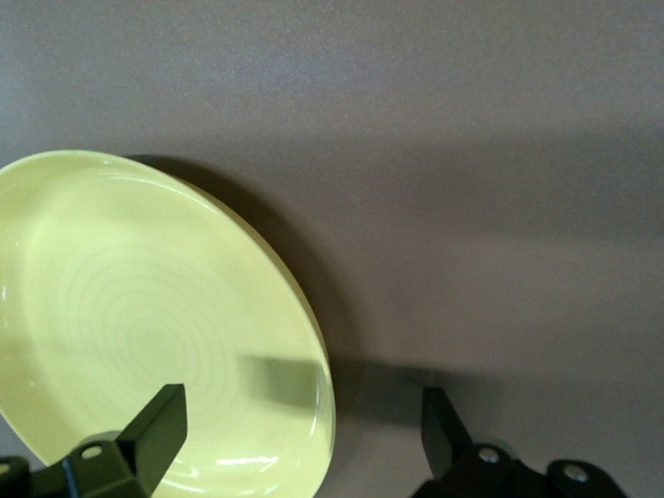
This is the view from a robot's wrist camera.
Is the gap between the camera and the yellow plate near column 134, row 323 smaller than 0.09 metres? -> no
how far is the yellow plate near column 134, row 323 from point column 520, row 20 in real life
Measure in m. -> 0.182 metres
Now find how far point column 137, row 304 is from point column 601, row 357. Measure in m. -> 0.178 metres
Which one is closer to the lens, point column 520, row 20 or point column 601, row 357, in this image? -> point column 520, row 20
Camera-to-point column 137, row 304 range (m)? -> 0.174 metres
